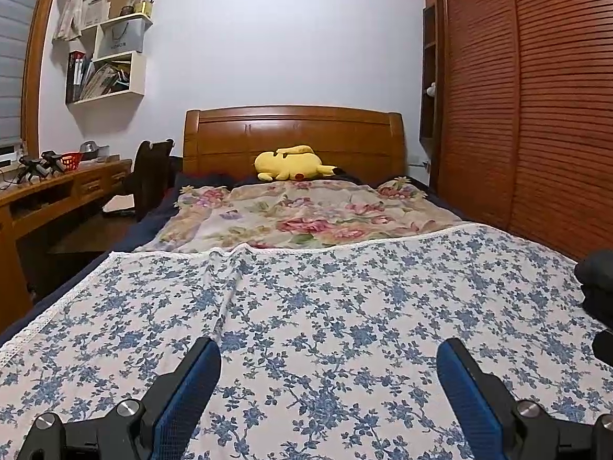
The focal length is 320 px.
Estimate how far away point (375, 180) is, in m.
2.090
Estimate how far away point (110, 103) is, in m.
1.710
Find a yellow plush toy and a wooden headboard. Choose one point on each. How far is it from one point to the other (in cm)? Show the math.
Yellow plush toy: pixel (296, 161), depth: about 183.6 cm
Wooden headboard: pixel (224, 140), depth: about 190.0 cm
Difference in the image plane: about 51.9 cm
Depth difference = 190.0 - 183.6 = 6.4 cm
Total distance = sqrt(difference in the image plane^2 + depth difference^2) = sqrt(51.9^2 + 6.4^2) = 52.3 cm
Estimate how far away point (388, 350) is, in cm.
51.2
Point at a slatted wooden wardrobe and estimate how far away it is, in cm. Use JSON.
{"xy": [560, 149], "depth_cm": 89.0}
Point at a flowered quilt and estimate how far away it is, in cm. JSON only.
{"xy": [316, 213], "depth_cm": 139.4}
